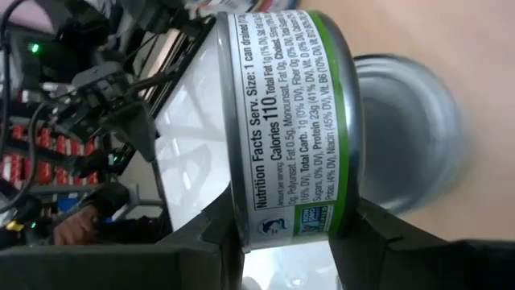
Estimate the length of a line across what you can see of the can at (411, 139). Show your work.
Physical size ≈ 9.3 cm
Opposite edges: (408, 59), (414, 209)
Size in pixels = √((414 - 408)² + (209 - 59)²) = 150 px
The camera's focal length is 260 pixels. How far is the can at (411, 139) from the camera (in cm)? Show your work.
Distance = focal length · physical size / size in pixels = 260 · 9.3 / 150 = 16.1 cm
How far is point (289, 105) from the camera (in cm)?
6.8
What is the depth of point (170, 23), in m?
0.579
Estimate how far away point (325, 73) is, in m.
0.070
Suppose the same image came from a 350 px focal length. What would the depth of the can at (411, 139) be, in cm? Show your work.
Distance = focal length · physical size / size in pixels = 350 · 9.3 / 150 = 21.7 cm
